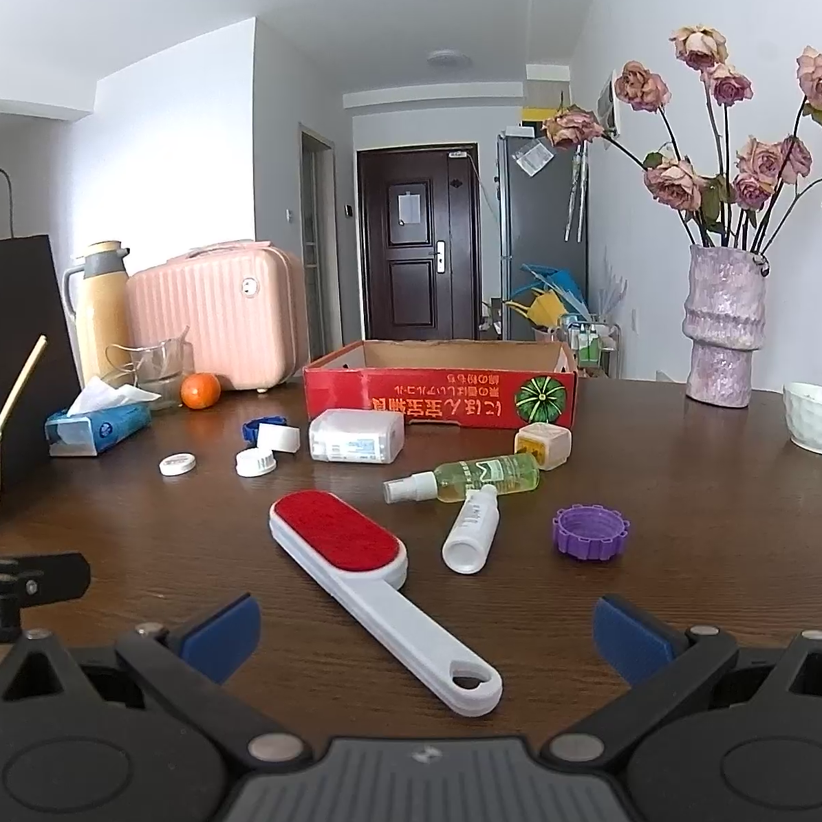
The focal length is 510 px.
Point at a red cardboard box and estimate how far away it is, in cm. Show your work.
Pixel: (441, 386)
Edge pixels: (304, 381), (577, 386)
Apparent size = sqrt((577 - 304)^2 + (386 - 381)^2) = 273 px
Physical size: about 31.8 cm
Distance from the camera = focal length * physical size / apparent size = 510 * 31.8 / 273 = 59.4 cm
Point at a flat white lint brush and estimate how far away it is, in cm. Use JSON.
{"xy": [373, 579], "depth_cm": 28.6}
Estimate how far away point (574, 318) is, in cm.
237.0
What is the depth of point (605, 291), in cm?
241.5
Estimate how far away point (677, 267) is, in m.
1.345
